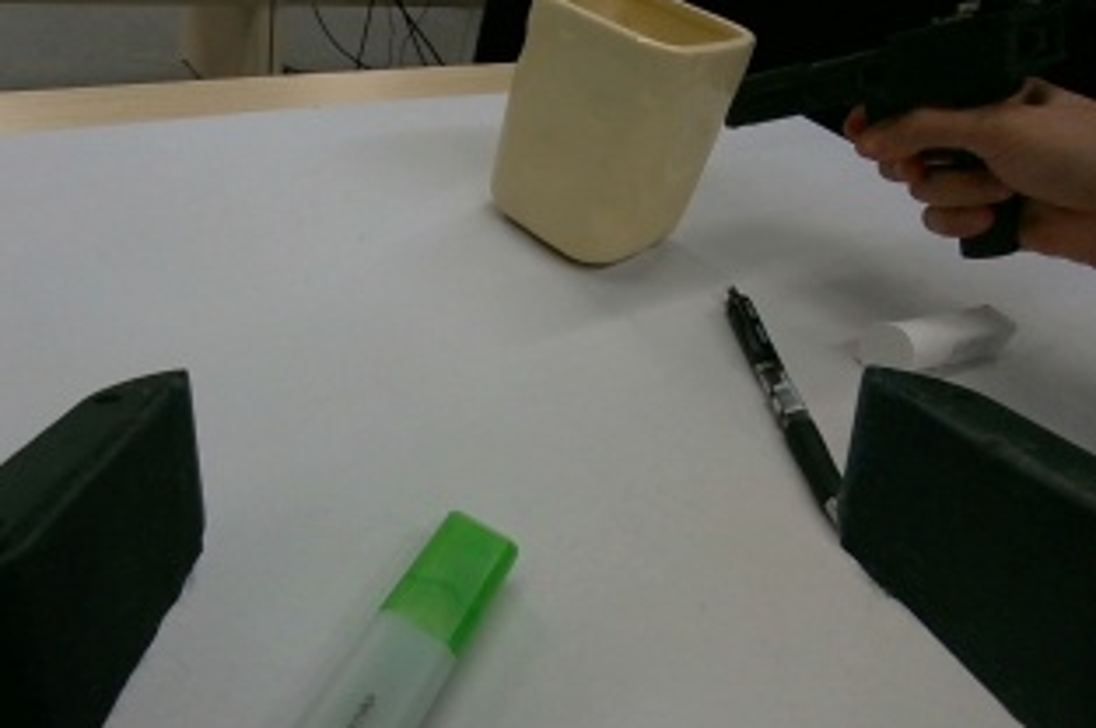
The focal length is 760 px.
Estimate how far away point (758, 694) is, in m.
0.212
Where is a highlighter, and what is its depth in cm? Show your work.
Pixel: (362, 719)
Opposite edges: (361, 635), (439, 688)
Size in pixels = √((439 − 361)² + (688 − 635)²) = 94 px
Real size ≈ 2.3 cm
Depth = focal length × real size ÷ size in pixels = 760 × 2.3 ÷ 94 = 18.6 cm
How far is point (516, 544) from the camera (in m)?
0.222
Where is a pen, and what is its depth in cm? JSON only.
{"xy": [789, 411], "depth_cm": 30.2}
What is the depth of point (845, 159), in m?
0.571
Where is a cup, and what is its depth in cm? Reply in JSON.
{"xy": [628, 68], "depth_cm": 31.2}
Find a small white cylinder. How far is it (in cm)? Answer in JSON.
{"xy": [943, 341], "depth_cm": 34.5}
